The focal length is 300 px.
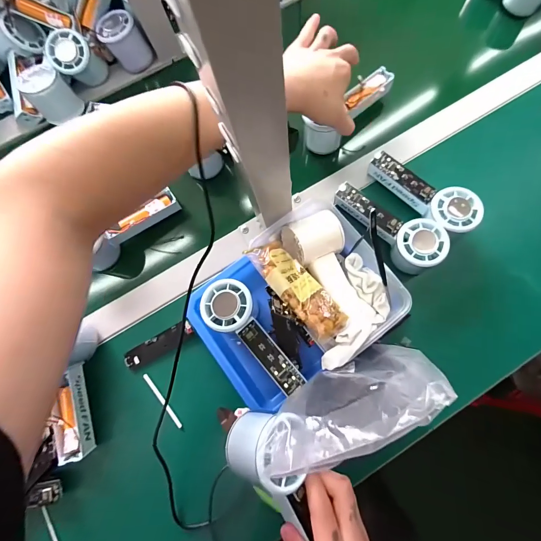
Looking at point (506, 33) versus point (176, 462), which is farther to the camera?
point (506, 33)

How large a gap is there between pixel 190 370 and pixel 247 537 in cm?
18.8

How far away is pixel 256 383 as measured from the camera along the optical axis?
1.234ft

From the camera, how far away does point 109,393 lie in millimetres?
392

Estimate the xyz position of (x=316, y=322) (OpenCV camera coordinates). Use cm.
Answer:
(4.8, 5.1, 30.9)

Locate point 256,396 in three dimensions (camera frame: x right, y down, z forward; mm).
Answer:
(-15, 144, 367)

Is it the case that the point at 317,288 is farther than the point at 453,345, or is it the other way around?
the point at 453,345

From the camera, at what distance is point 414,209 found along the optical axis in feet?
1.290

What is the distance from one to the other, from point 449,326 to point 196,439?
0.411 m

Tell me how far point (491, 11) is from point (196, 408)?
777 millimetres

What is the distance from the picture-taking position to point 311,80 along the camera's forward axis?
1.023 feet

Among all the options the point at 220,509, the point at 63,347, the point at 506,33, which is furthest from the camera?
the point at 506,33

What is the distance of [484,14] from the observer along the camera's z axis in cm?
47.5

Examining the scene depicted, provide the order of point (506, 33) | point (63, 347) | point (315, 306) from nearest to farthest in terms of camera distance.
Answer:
point (63, 347) → point (315, 306) → point (506, 33)

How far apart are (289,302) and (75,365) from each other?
0.872ft

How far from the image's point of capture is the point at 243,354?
0.390 m

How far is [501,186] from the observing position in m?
0.427

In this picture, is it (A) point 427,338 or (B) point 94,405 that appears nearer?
(B) point 94,405

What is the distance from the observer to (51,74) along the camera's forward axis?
428 millimetres

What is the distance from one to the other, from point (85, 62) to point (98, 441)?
50.3 centimetres

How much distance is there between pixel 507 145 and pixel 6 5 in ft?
2.449

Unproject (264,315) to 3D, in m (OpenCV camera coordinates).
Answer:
(-0.006, 0.055, 0.392)

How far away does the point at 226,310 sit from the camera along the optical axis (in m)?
0.345
